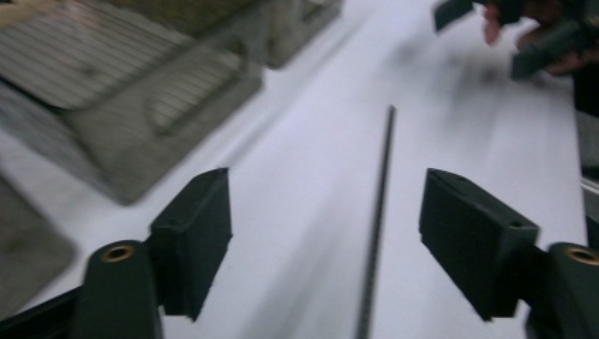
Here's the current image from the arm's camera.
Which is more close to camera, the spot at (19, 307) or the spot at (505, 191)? The spot at (19, 307).
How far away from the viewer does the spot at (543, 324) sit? 61 millimetres.
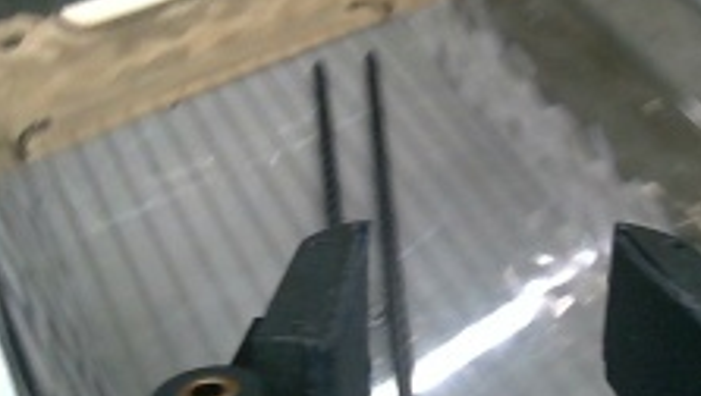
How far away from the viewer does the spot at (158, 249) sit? 230 millimetres.
